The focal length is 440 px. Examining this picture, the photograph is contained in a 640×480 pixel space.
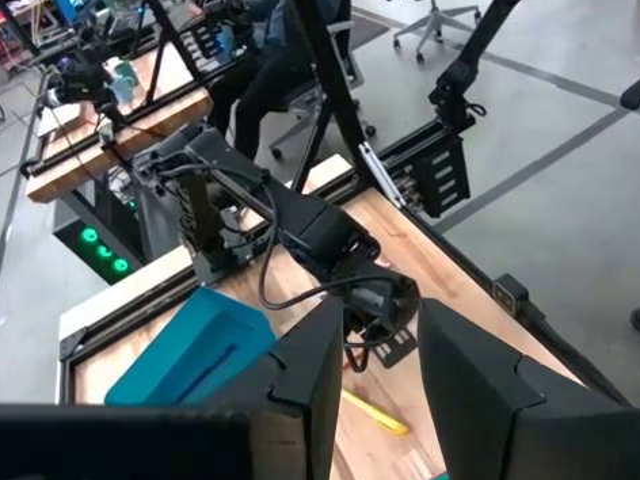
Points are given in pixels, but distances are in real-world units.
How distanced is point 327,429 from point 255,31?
2.304 meters

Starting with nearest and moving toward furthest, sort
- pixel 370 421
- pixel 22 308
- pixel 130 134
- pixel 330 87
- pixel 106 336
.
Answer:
pixel 370 421 < pixel 330 87 < pixel 106 336 < pixel 130 134 < pixel 22 308

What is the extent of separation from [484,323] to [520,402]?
0.640m

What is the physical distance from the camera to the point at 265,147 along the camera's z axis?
9.938 ft

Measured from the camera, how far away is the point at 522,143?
7.256 feet

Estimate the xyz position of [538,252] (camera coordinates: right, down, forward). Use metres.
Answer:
(0.892, 0.052, 1.729)

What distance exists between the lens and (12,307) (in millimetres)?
2852

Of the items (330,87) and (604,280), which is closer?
(330,87)

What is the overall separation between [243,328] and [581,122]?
213.8 centimetres

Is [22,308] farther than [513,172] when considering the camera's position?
Yes

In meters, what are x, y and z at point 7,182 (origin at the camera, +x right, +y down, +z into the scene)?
(-3.038, -0.561, 4.446)

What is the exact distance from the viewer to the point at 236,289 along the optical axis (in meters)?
0.902

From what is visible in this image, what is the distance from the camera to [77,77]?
166.6 centimetres

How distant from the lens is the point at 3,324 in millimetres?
2755

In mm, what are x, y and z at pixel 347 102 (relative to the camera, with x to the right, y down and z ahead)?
(54, -261, 833)

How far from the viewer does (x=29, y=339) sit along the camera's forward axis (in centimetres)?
255.6

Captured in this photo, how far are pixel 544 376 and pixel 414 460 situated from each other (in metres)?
0.570

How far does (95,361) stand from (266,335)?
404mm

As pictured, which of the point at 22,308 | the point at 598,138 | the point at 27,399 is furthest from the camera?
the point at 22,308

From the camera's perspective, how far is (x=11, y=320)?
2.749 m

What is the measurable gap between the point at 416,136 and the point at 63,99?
129.3 cm

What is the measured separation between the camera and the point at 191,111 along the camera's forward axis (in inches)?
70.53

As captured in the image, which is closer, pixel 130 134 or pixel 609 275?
pixel 609 275
